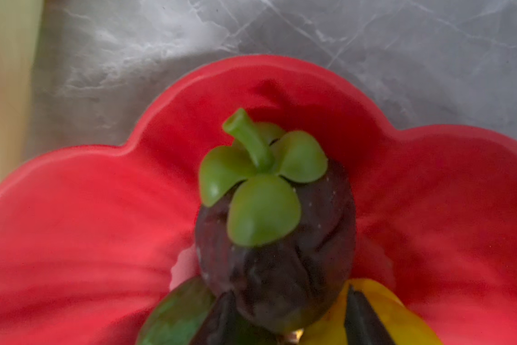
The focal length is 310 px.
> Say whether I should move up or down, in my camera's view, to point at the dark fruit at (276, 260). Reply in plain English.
Up in the wrist-cam view.
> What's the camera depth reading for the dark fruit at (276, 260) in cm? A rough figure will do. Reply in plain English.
The depth is 9cm.
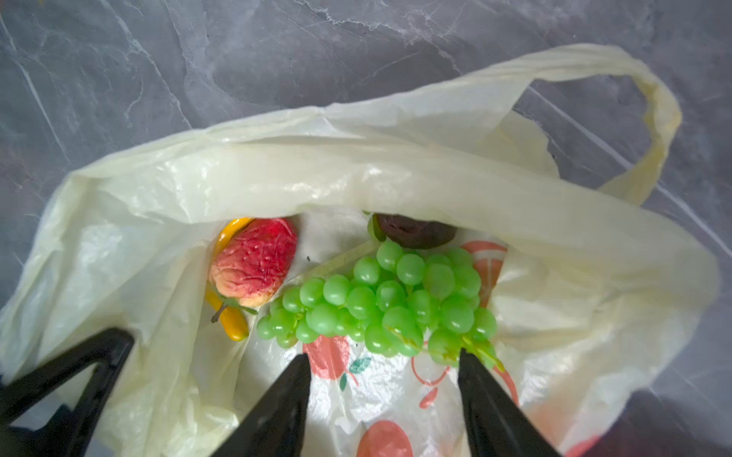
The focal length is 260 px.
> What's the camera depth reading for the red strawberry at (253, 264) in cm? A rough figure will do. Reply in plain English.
The depth is 19cm.
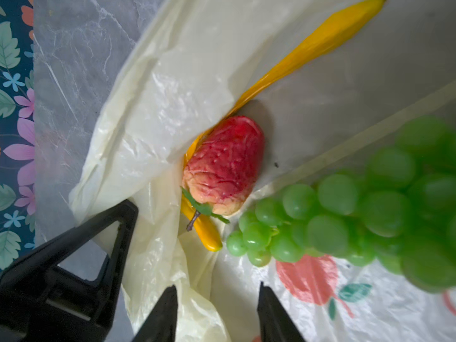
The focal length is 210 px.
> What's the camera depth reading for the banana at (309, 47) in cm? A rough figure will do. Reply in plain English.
The depth is 13cm.
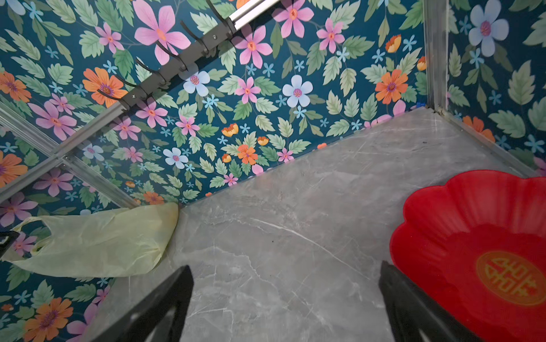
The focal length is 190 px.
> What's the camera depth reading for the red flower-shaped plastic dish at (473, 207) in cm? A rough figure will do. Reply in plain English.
The depth is 29cm.
